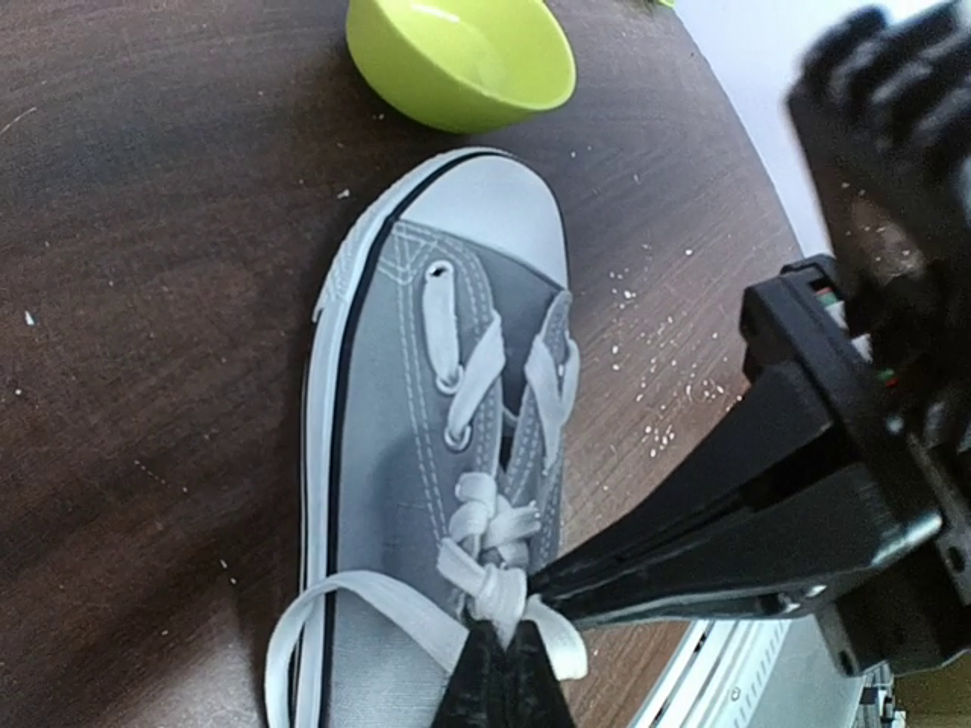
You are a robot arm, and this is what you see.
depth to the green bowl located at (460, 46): 8.7 in
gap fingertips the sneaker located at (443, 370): 3.1 in
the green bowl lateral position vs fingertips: left 0.9 in
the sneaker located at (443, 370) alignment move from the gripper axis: left 0.7 in, up 1.1 in
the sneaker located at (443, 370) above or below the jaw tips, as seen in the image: above
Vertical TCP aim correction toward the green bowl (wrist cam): up
